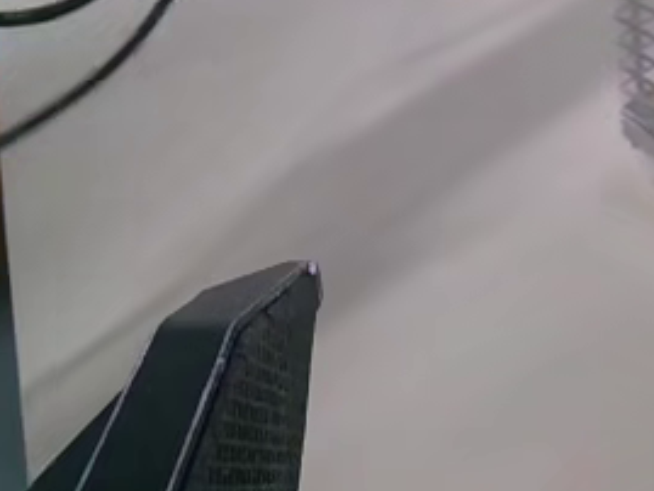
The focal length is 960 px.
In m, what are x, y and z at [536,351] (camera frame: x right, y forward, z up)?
(0.069, 0.310, -0.035)

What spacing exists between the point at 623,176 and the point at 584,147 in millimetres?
26

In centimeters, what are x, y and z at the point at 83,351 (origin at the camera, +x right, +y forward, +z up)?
(-9.0, 37.3, -4.0)

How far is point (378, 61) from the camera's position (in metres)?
0.473

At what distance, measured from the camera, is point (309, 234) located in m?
0.388

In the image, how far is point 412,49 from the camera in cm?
47.4

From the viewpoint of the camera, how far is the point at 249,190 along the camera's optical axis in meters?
0.421

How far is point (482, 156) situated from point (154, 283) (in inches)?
5.63

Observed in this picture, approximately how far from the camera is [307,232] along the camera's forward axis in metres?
0.389

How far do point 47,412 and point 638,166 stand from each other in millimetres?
238

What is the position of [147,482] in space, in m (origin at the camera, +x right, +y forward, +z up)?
(-0.012, 0.064, -0.015)

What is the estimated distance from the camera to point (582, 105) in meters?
0.406

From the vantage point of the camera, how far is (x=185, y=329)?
0.078m

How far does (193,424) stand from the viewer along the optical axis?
0.068m

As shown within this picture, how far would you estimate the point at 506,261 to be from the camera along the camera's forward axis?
346 mm

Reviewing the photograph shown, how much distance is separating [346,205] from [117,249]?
98 mm
